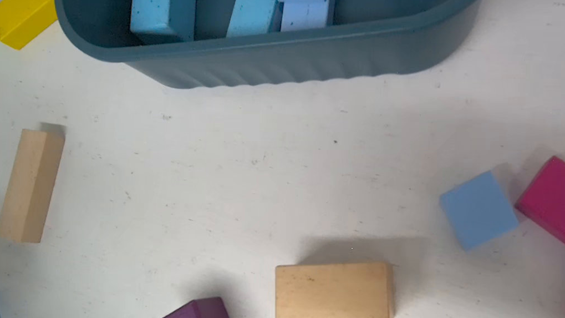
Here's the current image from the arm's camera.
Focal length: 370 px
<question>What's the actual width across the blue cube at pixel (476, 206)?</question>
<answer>0.030 m</answer>
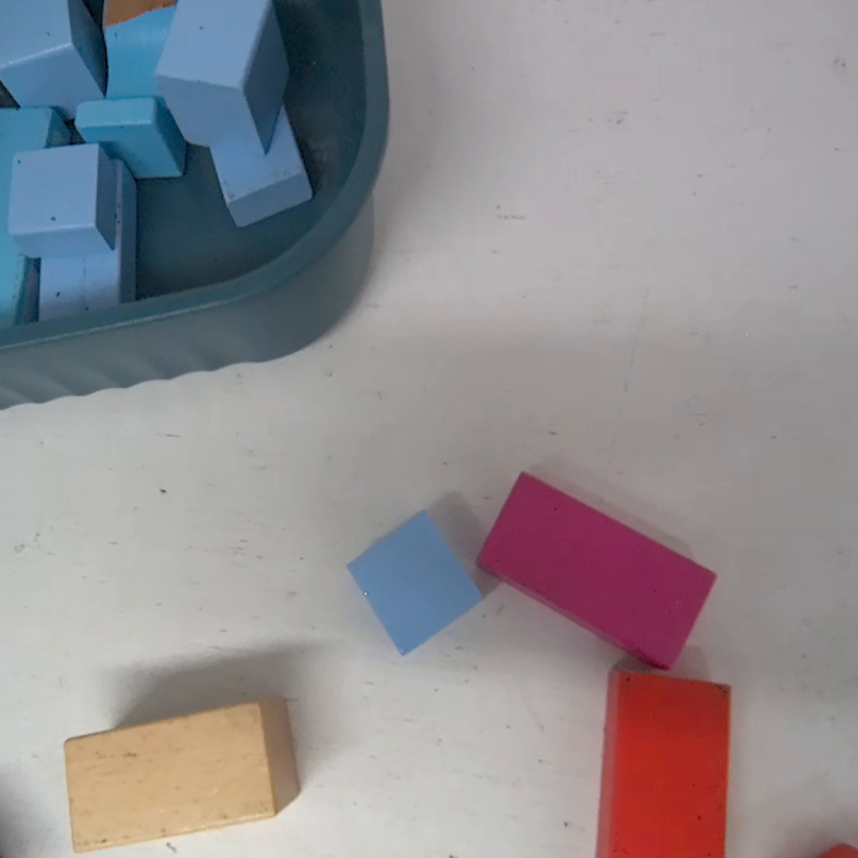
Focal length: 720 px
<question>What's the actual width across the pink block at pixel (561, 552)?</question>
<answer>0.030 m</answer>
